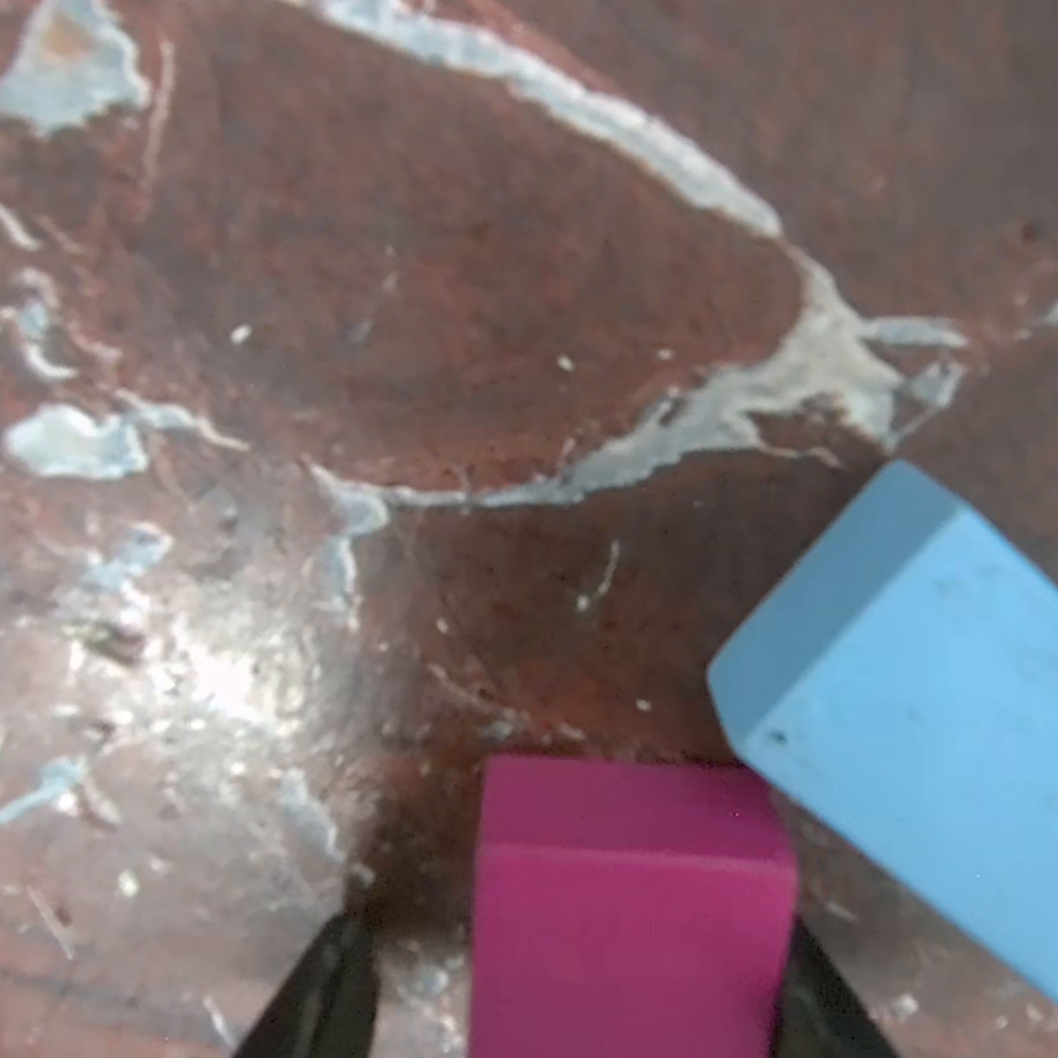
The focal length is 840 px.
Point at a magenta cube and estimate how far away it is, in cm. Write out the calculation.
Location: (633, 890)
Edge pixels: (474, 928), (786, 947)
Span in the image = √((786 − 474)² + (947 − 928)²) = 313 px
Actual span ≈ 3.1 cm
Depth = focal length × actual span / span in the image = 840 × 3.1 / 313 = 8.3 cm
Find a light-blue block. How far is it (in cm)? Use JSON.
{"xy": [921, 690], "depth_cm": 7.3}
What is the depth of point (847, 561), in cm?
7.8
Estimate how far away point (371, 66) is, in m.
0.073
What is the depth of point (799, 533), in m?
0.085
